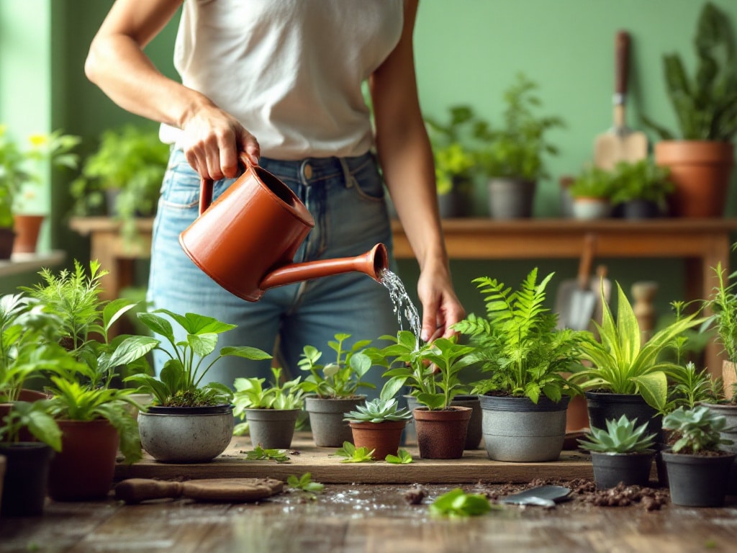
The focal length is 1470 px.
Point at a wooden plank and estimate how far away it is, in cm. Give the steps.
Location: (359, 471)
Endpoints: (115, 468), (591, 471)
Size in pixels = √((591 - 115)² + (471 - 468)²) = 476 px
Physical size ≈ 62.4 cm
Depth = focal length · physical size / size in pixels = 1470 · 62.4 / 476 = 192.7 cm
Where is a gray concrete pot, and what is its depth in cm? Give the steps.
Location: (186, 433)
Endpoints: (139, 435), (232, 430)
Size in pixels = √((232 - 139)² + (435 - 430)²) = 93 px
Physical size ≈ 12.1 cm
Depth = focal length · physical size / size in pixels = 1470 · 12.1 / 93 = 191.3 cm
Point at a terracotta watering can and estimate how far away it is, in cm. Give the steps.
Location: (261, 237)
Endpoints: (196, 219), (383, 268)
Size in pixels = √((383 - 196)² + (268 - 219)²) = 193 px
Physical size ≈ 26.0 cm
Depth = focal length · physical size / size in pixels = 1470 · 26.0 / 193 = 198.0 cm
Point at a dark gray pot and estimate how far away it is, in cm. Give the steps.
Location: (524, 428)
Endpoints: (482, 424), (564, 431)
Size in pixels = √((564 - 482)² + (431 - 424)²) = 82 px
Physical size ≈ 10.9 cm
Depth = focal length · physical size / size in pixels = 1470 · 10.9 / 82 = 195.4 cm
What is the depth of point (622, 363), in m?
2.022
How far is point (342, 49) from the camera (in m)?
2.329
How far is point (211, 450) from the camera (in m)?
1.931
